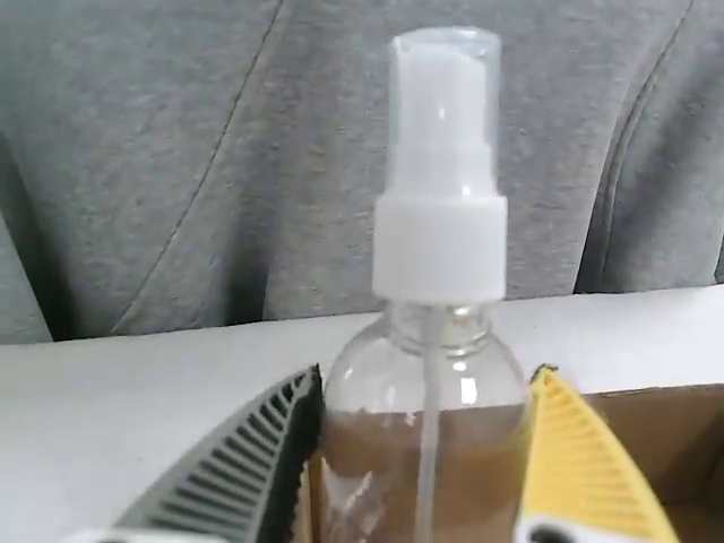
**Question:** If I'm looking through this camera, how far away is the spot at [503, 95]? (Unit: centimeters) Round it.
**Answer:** roughly 28 cm

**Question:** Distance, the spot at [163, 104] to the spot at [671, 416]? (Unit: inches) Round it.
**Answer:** roughly 10 in

